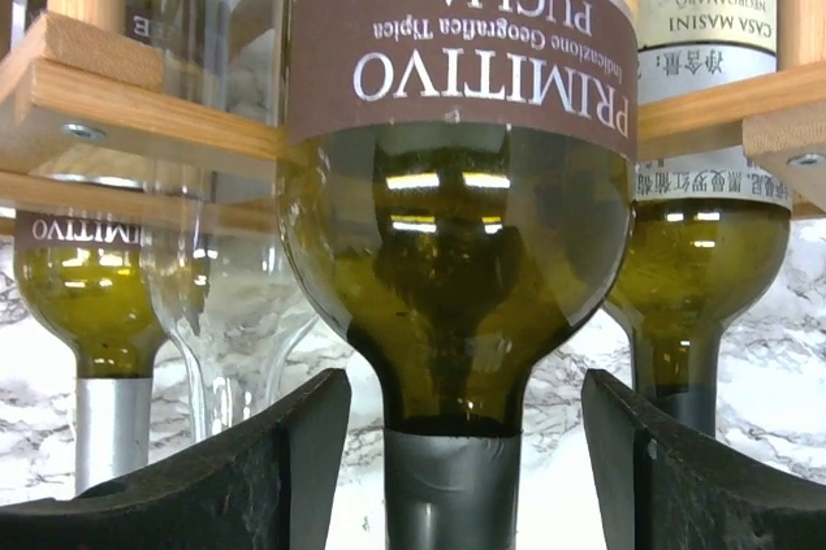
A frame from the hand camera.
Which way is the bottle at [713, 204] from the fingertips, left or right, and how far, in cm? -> Right 7.2cm.
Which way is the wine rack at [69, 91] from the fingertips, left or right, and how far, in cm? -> Left 7.2cm.
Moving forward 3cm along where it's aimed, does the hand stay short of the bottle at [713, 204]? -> Yes.
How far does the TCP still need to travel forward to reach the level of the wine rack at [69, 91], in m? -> Approximately 0.015m.
